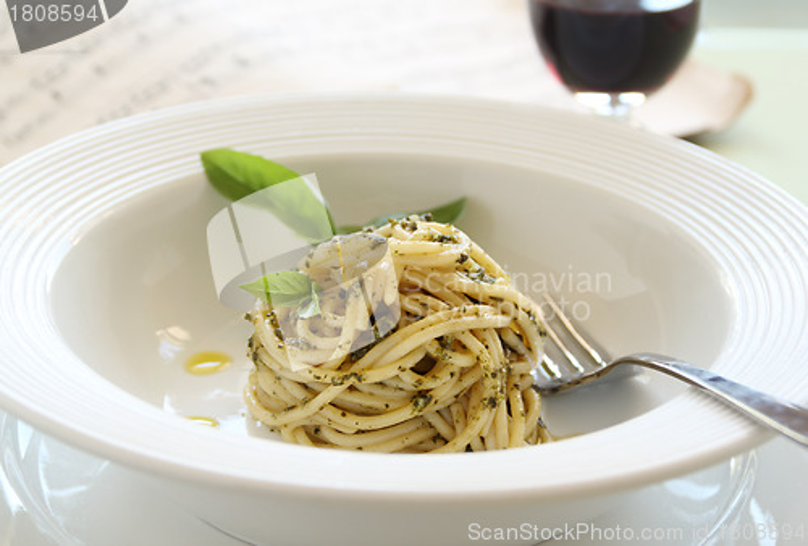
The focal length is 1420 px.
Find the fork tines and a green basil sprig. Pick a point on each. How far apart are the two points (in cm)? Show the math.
Fork tines: at (566, 349), depth ≈ 45.9 cm
Green basil sprig: at (291, 214), depth ≈ 47.1 cm
Gap in the image plane ≈ 10.0 cm
Depth gap = 47.1 - 45.9 = 1.2 cm
Straight-line distance = √(gap in the image plane² + depth gap²) = √(10.0² + 1.2²) = 10.1 cm
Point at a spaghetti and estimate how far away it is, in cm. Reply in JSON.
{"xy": [408, 356], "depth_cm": 40.8}
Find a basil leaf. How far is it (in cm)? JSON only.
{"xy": [435, 214], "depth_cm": 49.6}
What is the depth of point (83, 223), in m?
0.449
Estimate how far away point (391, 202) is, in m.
0.504
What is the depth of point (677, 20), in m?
0.535
